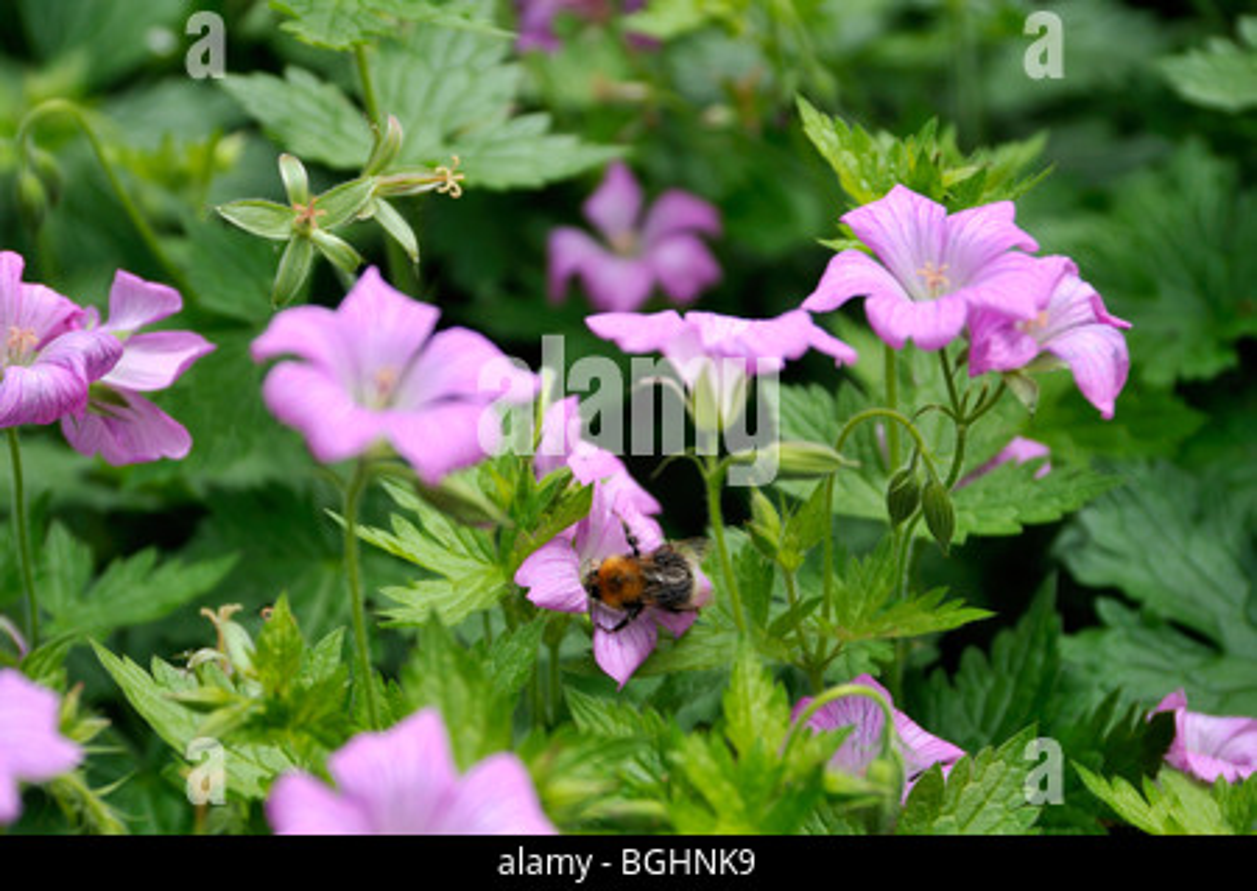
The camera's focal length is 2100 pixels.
* **farther one between the seed pod near (939, 512) and the geranium flower near (409, 789):** The seed pod.
* **the flower cluster near (976, 291) camera depth:** 292 mm.
* **the pink veined petal near (127, 431)-the green stem near (358, 590) closer to camera:** The green stem.
* **the green leaf near (118, 587) depth estimate:** 365 mm.
* **distance camera to pixel (322, 554):** 400 mm.
* **Euclidean the seed pod near (939, 512)–the geranium flower near (409, 789):** 94 mm.
